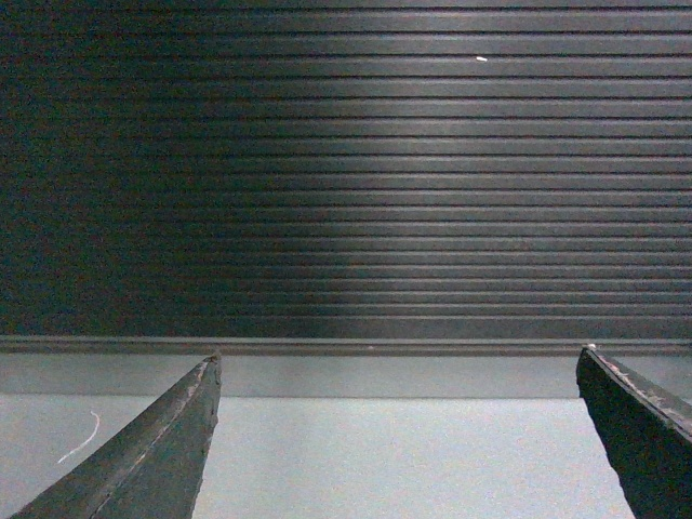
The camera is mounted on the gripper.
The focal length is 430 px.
[request] What depth does the camera see the spot at pixel (128, 167) at? (in inches) No need to be exact. Return JSON.
[reply] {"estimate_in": 21}
[request] which is deeper the spot at pixel (564, 38) or the spot at pixel (66, 345)
Return JSON.
[reply] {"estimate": "spot at pixel (66, 345)"}
[request] From the camera, how far is the spot at pixel (102, 105)? (in inches) No need to be exact. Return JSON.
[reply] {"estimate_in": 20}
[request] Depth of the spot at pixel (575, 187) from the viewer? (in inches) No need to be exact. Return JSON.
[reply] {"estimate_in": 22}
[request] Estimate the camera's range to the spot at pixel (317, 103). (in inches) No need to be exact. Return JSON.
[reply] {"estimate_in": 20}
